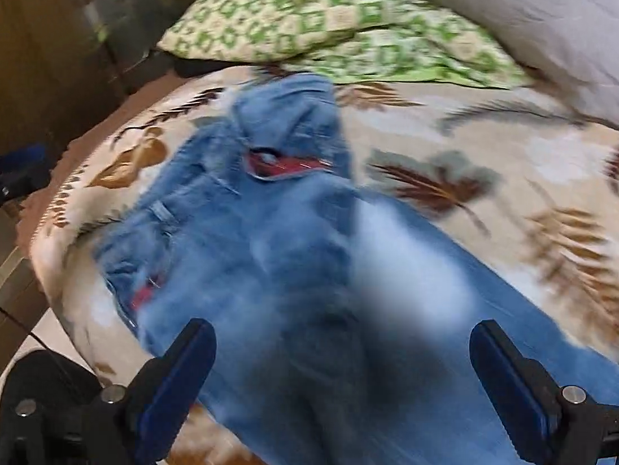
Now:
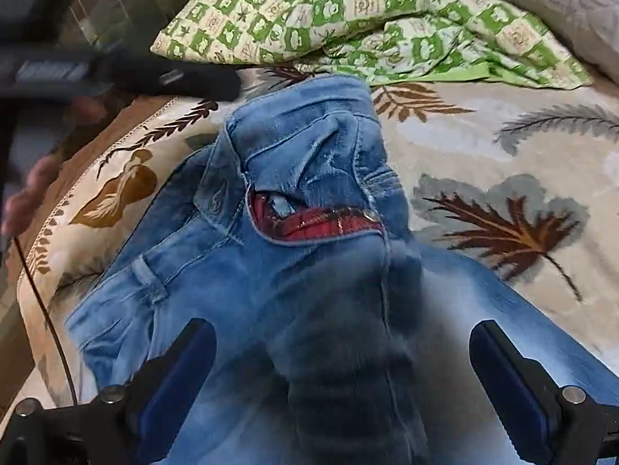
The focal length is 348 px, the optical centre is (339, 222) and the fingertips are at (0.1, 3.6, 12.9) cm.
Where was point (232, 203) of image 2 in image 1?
[233, 164]
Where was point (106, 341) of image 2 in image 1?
[128, 262]
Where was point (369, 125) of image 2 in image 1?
[331, 109]
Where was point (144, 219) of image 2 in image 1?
[158, 178]
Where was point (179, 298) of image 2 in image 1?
[190, 228]
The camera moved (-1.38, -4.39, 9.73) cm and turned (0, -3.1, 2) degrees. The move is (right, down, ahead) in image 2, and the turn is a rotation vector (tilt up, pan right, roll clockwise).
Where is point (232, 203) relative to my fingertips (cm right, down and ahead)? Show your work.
Match in image 1: (233, 164)
Lens distortion: too large to triangulate
Depth by eye: about 26.4 cm
Right of the camera: about -8.4 cm
Down from the camera: about -1.5 cm
Offset = (right, down, depth) - fingertips = (-8.4, -1.5, 26.4) - (0.1, 3.6, 12.9) = (-8.5, -5.1, 13.5) cm
Is that point where the fingertips would close? no
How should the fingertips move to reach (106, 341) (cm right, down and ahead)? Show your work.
Match in image 1: (128, 262)
Lens distortion: too large to triangulate
Depth by eye: about 21.0 cm
Right of the camera: about -17.8 cm
Down from the camera: about 9.0 cm
Offset = (right, down, depth) - fingertips = (-17.8, 9.0, 21.0) - (0.1, 3.6, 12.9) = (-17.9, 5.4, 8.1) cm
Is that point where the fingertips would close? no
